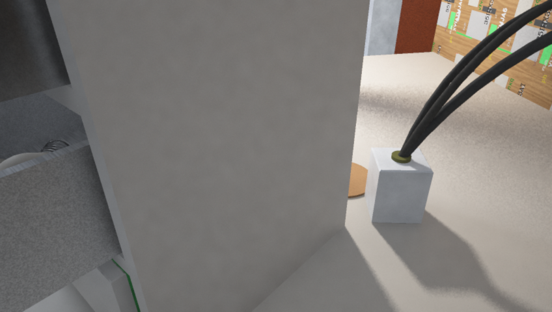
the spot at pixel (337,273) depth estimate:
0.443 m.
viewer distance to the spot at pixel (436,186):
0.591 m.
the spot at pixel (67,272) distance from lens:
0.247 m.
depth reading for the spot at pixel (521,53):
0.407 m.
